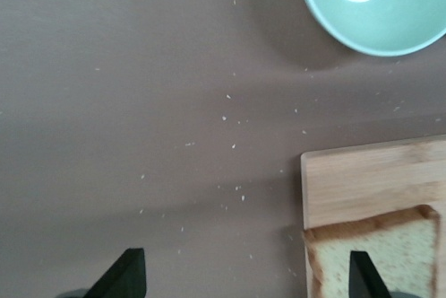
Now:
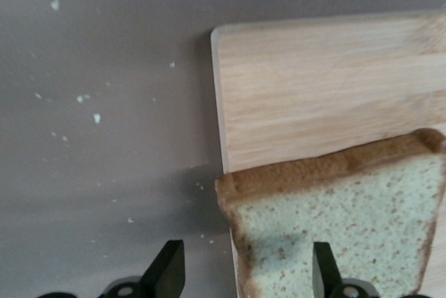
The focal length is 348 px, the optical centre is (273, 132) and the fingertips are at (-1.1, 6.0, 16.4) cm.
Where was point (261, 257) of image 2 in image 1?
[327, 278]
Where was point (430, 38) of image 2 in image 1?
[417, 154]
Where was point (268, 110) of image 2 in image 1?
[330, 194]
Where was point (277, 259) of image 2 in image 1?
[336, 281]
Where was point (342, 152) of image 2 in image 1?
[372, 217]
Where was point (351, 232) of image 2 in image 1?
[380, 267]
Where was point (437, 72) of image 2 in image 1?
[424, 172]
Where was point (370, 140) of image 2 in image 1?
[388, 211]
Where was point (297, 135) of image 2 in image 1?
[346, 207]
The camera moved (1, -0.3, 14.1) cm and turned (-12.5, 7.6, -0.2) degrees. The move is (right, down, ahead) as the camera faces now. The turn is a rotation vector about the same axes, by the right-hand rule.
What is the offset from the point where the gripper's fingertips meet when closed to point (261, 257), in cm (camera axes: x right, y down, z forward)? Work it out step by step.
Match in image 1: (327, 278)
Lens distortion: small
With the camera's turn undone = (327, 278) rotated by (12.5, -7.6, 0.2) degrees = (278, 194)
Disparity in y = 194 - 257 = -63 px
Pixels from centre = 194 - 132 = 62 px
Depth = (focal length * move down - pixels from centre * move ahead) / disparity = (348 * (-0.3) - 62 * 14.1) / (-63) = (-104.4 - 874.2) / (-63) = -978.6 / (-63) = 15.5 cm
Right of the camera = (x - centre x) * depth / focal length = (261 - 273) * 15.5 / 348 = -0.5 cm
Down from the camera = (y - centre y) * depth / focal length = (257 - 132) * 15.5 / 348 = 5.6 cm
Offset = (right, down, depth) - fingertips = (-0.5, 5.6, 15.5) - (-1.1, 6.0, 16.4) = (0.6, -0.4, -0.9) cm
Between the fingers? yes
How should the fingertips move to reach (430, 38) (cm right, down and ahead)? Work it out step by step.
Match in image 1: (417, 154)
Lens distortion: small
With the camera's turn undone = (417, 154) rotated by (12.5, -7.6, 0.2) degrees = (366, 79)
Disparity in x = 366 - 430 = -64 px
Pixels from centre = 366 - 273 = 93 px
Depth = (focal length * move right - pixels from centre * move ahead) / disparity = (348 * 1 - 93 * 14.1) / (-64) = (348 - 1311.3) / (-64) = -963.3 / (-64) = 15.1 cm
Right of the camera = (x - centre x) * depth / focal length = (430 - 273) * 15.1 / 348 = 6.8 cm
Down from the camera = (y - centre y) * depth / focal length = (38 - 132) * 15.1 / 348 = -4.1 cm
Offset = (right, down, depth) - fingertips = (6.8, -4.1, 15.1) - (-1.1, 6.0, 16.4) = (7.9, -10.1, -1.3) cm
Between the fingers? no
